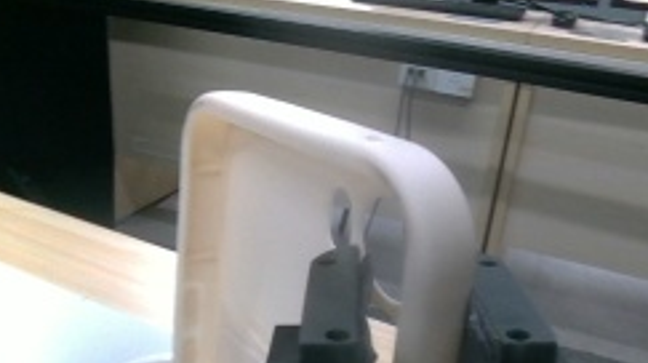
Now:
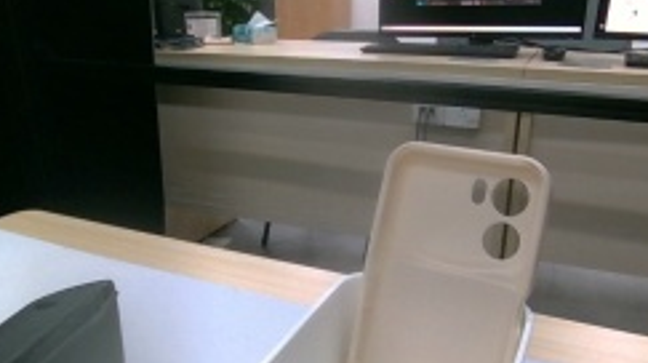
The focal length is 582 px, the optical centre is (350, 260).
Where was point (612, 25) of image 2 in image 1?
out of view
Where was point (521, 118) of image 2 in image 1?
[520, 90]
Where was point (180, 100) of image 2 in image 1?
[139, 37]
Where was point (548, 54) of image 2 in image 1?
[557, 20]
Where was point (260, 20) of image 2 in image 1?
out of view
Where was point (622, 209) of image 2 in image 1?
[621, 201]
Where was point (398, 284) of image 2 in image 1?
out of view
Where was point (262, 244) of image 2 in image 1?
hidden
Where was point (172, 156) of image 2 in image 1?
[134, 100]
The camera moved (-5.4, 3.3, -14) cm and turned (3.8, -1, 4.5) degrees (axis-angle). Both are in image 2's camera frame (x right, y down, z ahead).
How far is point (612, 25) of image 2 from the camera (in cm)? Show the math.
In image 1: out of view, so can't triangulate
Depth by eye ≈ 153.2 cm
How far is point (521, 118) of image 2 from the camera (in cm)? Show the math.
In image 1: (520, 90)
Lens distortion: small
Without the rotation = (520, 90) rotated by (-3.8, 1, -4.5) degrees = (516, 117)
Parallax in x = 516 - 521 = -5 px, too small to triangulate
Depth by eye ≈ 141.4 cm
